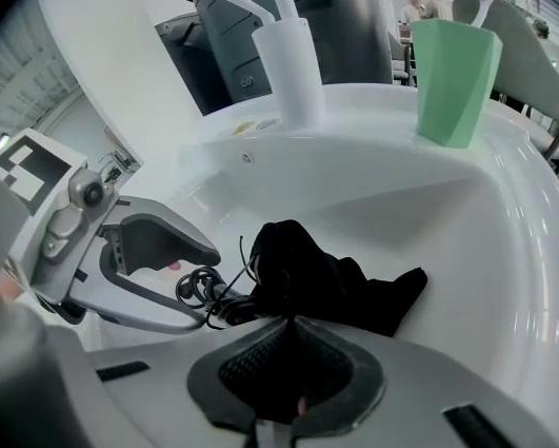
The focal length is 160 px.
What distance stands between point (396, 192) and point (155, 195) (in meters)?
0.487

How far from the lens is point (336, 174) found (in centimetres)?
16.5

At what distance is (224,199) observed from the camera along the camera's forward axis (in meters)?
0.327

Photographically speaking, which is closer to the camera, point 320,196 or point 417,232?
point 417,232

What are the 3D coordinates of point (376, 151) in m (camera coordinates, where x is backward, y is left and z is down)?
(-0.120, -0.084, -0.066)

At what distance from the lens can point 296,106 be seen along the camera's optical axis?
0.151 m

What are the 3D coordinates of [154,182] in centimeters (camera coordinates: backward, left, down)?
(-36.1, 32.9, -11.2)

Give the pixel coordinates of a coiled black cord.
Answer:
(203, 288)

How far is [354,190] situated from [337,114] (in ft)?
0.310

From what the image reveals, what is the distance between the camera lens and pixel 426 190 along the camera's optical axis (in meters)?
0.106

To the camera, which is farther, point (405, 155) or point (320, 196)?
point (320, 196)

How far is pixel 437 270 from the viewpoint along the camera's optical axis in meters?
0.130

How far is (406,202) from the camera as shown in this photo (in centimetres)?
12.6

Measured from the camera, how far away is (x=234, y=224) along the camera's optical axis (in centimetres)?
31.8

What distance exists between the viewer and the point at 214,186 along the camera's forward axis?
1.016 ft

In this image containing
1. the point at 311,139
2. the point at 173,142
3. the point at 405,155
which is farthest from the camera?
the point at 173,142

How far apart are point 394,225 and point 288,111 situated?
172 mm

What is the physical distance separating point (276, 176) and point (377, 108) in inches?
6.22
